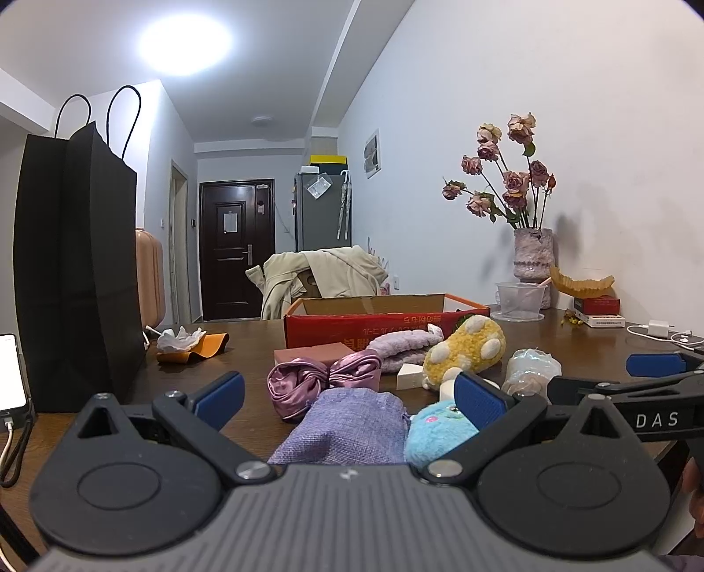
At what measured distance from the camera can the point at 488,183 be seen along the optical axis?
1181mm

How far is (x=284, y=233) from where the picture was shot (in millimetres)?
4876

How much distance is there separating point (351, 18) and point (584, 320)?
2.311 metres

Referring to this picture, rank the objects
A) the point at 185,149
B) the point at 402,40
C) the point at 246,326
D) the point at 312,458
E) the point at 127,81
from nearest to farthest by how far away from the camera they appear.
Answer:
the point at 312,458, the point at 246,326, the point at 402,40, the point at 127,81, the point at 185,149

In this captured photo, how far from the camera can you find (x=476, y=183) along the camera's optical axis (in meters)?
1.258

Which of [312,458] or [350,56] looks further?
[350,56]

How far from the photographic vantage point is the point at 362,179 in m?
2.858

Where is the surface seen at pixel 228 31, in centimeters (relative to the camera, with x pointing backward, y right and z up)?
(-181.2, -95.3, 204.0)

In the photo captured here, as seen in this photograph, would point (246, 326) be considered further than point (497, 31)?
No

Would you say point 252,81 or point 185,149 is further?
point 185,149

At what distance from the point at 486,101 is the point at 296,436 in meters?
1.376

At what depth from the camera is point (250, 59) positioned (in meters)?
2.294

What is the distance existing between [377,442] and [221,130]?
4.668 meters

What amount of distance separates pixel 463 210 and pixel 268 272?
0.897m

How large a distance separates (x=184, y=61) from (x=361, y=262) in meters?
2.546

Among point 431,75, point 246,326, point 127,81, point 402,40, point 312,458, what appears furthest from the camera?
point 127,81

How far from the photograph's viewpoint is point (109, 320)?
0.310 metres

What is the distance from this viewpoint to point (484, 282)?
1273 millimetres

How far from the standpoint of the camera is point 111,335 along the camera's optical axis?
30.7cm

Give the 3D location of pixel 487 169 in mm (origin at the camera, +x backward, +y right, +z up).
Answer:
(-1162, 541, 493)

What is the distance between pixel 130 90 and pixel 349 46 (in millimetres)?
2144

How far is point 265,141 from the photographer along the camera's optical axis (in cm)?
439.8

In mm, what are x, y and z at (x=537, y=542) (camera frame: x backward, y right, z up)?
(-34, 29, -39)
